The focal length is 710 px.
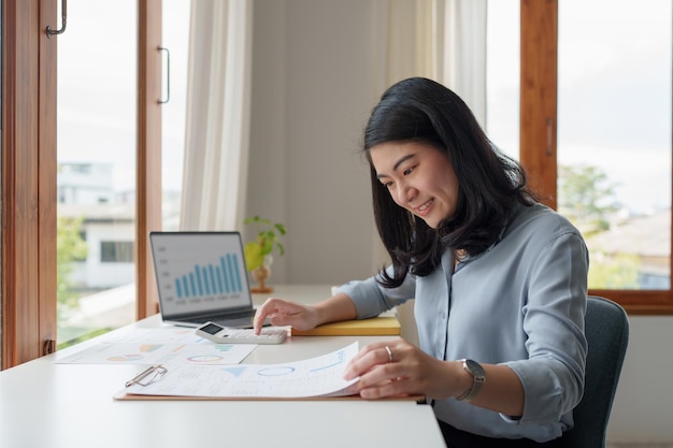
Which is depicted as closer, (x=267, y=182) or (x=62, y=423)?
(x=62, y=423)

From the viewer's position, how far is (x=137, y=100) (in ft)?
7.49

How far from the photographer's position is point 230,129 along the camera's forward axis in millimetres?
2791

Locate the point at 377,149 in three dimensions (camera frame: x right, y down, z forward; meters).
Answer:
(0.08, -0.15, 1.42)

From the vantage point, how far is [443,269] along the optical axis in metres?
1.52

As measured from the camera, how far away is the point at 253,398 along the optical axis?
1062mm

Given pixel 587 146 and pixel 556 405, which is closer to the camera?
pixel 556 405

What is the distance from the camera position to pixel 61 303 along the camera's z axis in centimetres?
175

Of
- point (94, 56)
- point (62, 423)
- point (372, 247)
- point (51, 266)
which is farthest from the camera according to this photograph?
point (372, 247)

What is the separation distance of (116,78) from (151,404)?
132 cm

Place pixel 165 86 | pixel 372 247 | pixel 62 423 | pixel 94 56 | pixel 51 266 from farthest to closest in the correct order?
pixel 372 247
pixel 165 86
pixel 94 56
pixel 51 266
pixel 62 423

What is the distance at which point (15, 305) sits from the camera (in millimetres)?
1470

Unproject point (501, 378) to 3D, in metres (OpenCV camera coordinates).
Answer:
(0.23, 0.22, 1.01)

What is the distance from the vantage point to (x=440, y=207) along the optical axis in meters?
1.43

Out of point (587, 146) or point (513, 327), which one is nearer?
point (513, 327)

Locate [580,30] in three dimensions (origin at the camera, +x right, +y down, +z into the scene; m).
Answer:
(1.10, -0.88, 3.23)

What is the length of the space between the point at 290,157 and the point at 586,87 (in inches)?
54.4

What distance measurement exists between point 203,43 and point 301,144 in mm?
752

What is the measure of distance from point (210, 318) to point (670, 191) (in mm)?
2366

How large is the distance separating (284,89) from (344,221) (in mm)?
639

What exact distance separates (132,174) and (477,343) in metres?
1.33

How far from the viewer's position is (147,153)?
2301mm

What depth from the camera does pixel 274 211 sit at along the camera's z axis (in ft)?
10.3
